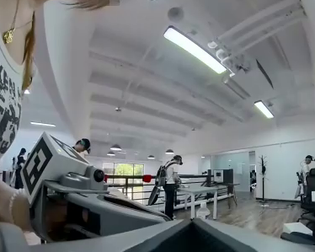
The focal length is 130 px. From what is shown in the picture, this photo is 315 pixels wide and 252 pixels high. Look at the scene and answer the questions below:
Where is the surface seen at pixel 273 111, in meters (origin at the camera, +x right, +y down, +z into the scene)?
(3.880, -0.732, 3.306)

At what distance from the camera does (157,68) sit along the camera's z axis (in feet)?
10.20

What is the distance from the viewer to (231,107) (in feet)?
13.78

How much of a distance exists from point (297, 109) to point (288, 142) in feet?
4.04

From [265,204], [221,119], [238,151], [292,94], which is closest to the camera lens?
[292,94]

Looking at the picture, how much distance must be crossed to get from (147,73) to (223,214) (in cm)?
412.2

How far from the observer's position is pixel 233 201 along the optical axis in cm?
354.8

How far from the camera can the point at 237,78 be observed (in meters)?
2.08

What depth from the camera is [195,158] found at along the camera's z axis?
5.50m

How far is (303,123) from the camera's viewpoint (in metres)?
2.56

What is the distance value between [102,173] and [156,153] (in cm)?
605.5

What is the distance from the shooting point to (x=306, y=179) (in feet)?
4.29

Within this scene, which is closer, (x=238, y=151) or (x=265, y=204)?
(x=265, y=204)

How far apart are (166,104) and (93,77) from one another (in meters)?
2.39

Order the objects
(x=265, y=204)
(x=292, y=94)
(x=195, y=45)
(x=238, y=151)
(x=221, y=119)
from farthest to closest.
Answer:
(x=221, y=119), (x=238, y=151), (x=265, y=204), (x=292, y=94), (x=195, y=45)

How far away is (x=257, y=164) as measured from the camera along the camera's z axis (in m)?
3.74

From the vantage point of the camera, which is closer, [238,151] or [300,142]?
[300,142]

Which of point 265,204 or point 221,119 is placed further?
point 221,119

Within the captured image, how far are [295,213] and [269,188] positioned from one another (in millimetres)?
1775

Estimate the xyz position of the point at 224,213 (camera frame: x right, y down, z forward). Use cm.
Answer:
(169.1, 229.6, 249.8)

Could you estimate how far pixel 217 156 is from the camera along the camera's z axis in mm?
5339

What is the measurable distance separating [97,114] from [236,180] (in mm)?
6666

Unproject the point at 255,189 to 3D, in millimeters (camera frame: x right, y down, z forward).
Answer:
(3719, 2334, 3495)
